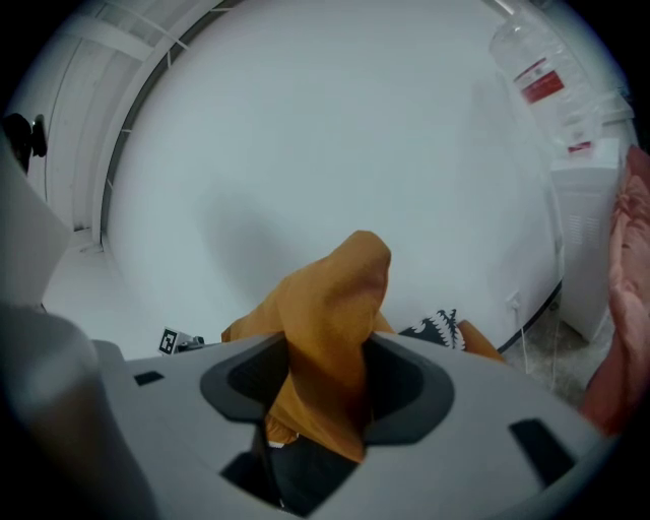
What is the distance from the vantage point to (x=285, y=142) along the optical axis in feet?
1.243

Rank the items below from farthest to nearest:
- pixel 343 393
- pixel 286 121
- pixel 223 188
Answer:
1. pixel 223 188
2. pixel 286 121
3. pixel 343 393

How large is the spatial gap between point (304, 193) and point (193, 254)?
1.818ft

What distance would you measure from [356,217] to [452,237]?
0.297 metres

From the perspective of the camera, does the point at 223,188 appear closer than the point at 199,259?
Yes

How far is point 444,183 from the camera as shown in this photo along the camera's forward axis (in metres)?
0.343

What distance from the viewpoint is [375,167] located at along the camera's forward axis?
0.366 meters

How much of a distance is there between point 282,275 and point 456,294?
0.594 meters

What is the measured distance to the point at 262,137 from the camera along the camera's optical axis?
1.252 feet

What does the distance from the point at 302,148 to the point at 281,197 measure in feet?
0.503

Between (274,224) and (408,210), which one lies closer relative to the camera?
(408,210)

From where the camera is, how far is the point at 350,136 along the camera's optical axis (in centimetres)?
35.2

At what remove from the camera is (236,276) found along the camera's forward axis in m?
0.530

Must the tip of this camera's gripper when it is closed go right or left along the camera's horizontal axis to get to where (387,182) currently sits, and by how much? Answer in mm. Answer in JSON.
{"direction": "right", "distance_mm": 173}

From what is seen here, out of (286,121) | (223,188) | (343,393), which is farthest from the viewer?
(223,188)

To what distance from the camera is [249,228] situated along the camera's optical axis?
46.8cm

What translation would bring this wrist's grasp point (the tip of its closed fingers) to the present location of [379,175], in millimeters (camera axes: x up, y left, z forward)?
(277, -151, 264)

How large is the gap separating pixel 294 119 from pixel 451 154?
0.470m

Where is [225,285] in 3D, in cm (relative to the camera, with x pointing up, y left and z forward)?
(-11.1, 40.3, 55.2)

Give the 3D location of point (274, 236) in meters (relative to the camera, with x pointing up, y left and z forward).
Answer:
(0.070, 0.159, 0.462)

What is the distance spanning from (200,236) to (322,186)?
1.698ft

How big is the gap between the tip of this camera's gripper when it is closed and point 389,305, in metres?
0.430

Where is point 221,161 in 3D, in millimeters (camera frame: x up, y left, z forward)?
(335, 360, 420)

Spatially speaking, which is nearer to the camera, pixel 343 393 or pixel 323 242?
pixel 343 393

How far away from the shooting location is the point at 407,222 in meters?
0.392

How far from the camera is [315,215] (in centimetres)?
42.7

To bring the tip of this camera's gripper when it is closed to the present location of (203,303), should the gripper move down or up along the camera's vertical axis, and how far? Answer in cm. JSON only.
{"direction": "down", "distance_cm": 16.2}
